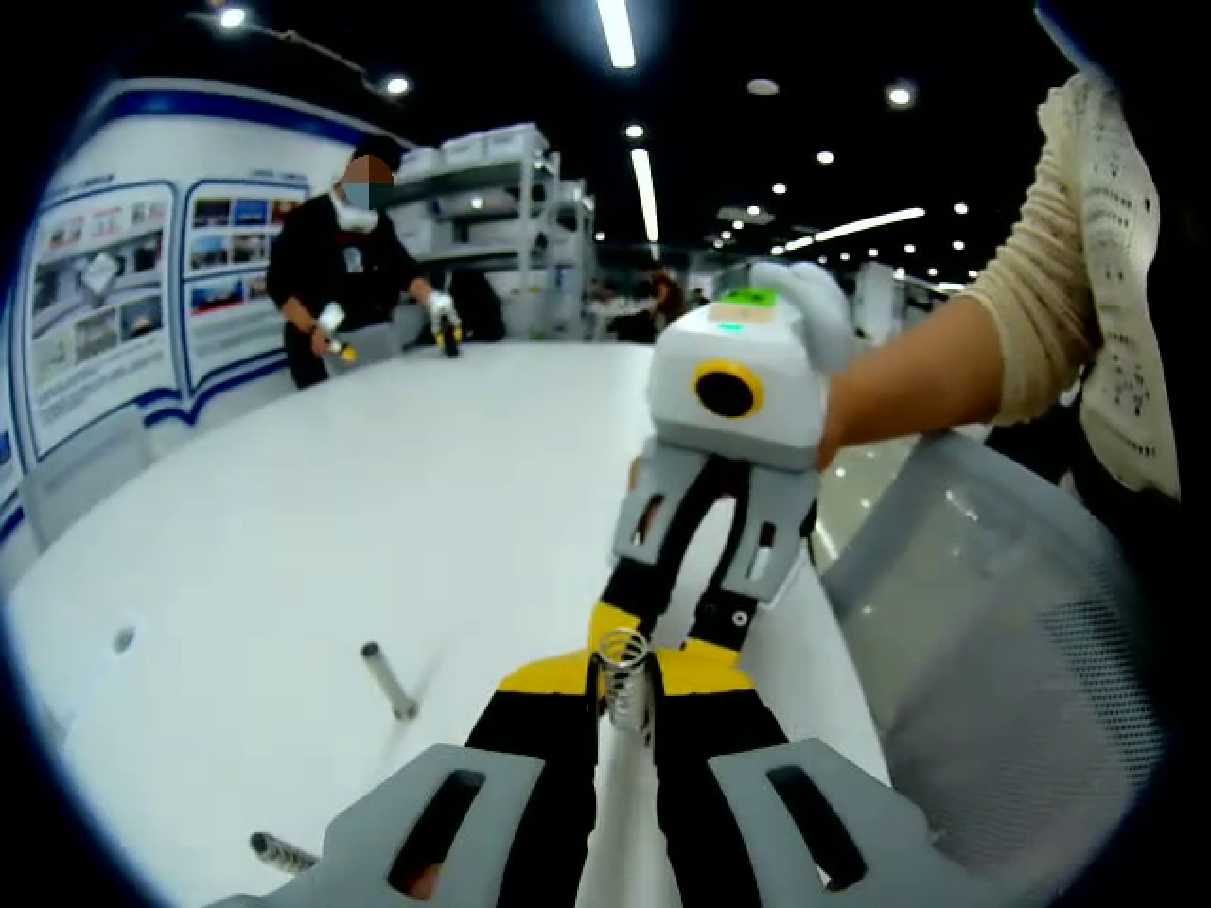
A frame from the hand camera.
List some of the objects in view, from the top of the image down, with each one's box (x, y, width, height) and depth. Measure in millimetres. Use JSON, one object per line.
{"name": "metal storage shelf", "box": [388, 153, 204, 184], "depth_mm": 2553}
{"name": "metal cylinder", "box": [361, 641, 57, 80], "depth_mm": 170}

